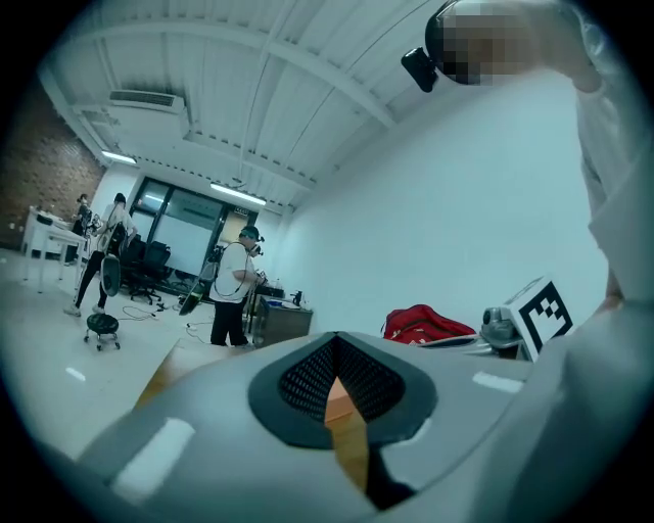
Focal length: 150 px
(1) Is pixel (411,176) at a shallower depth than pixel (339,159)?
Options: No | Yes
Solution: Yes
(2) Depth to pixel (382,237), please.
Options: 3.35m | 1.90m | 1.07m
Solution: 1.07m
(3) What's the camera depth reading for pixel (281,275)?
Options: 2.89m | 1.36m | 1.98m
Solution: 2.89m
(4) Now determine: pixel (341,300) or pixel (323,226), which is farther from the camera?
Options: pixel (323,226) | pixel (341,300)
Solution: pixel (323,226)
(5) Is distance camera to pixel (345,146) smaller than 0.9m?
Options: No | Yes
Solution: No
